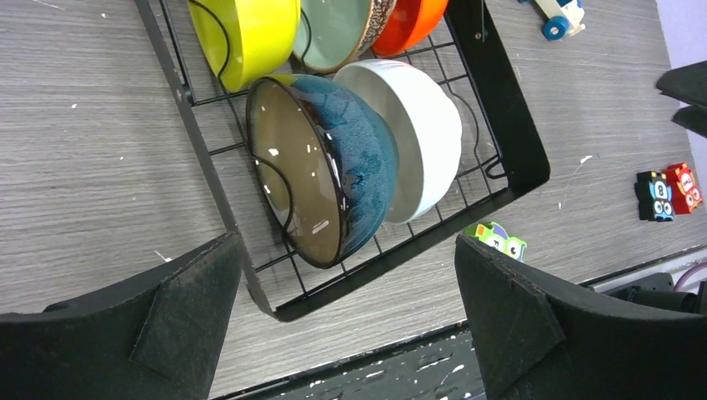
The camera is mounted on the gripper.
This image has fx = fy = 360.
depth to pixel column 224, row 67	266 millimetres.
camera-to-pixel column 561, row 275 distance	421 millimetres.
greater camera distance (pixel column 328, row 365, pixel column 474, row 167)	Pixel column 474, row 167.
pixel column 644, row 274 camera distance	486 millimetres.
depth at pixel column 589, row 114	491 millimetres.
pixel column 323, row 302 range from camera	250 millimetres.
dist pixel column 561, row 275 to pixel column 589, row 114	233 millimetres.
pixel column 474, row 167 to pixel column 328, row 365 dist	237 millimetres.
